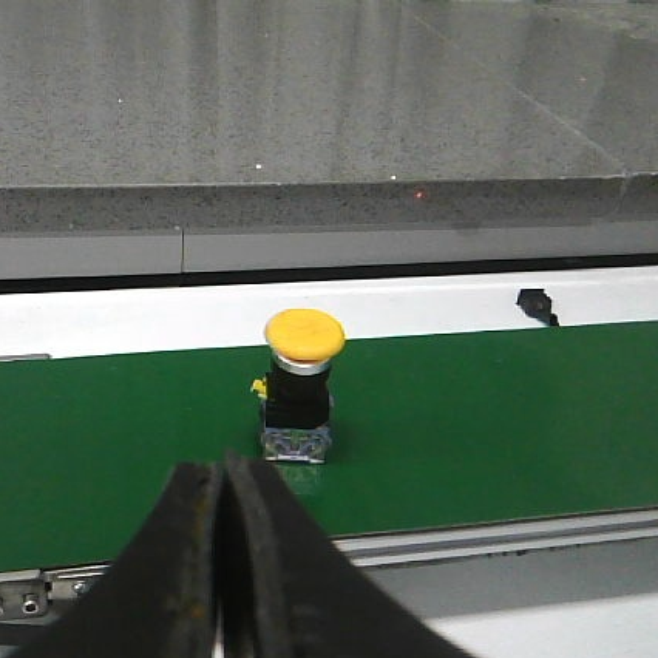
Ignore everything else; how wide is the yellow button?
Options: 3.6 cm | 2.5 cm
3.6 cm

